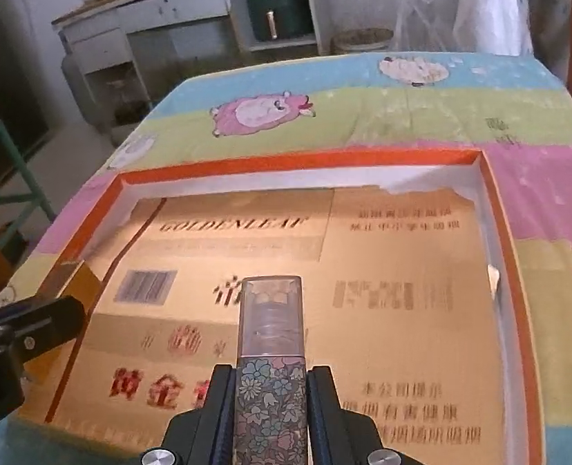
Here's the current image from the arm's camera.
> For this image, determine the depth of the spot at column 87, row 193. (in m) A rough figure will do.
The distance from the camera to the spot at column 87, row 193 is 0.41 meters.
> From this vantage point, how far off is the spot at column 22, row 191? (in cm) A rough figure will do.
Seen from the camera, the spot at column 22, row 191 lies at a depth of 191 centimeters.
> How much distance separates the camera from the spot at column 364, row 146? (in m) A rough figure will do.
The estimated depth of the spot at column 364, row 146 from the camera is 0.37 meters.
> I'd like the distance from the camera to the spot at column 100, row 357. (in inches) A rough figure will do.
In camera coordinates, the spot at column 100, row 357 has a depth of 9 inches.
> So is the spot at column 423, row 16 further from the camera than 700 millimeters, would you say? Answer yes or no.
Yes.
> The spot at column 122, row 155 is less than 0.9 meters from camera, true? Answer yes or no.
Yes.
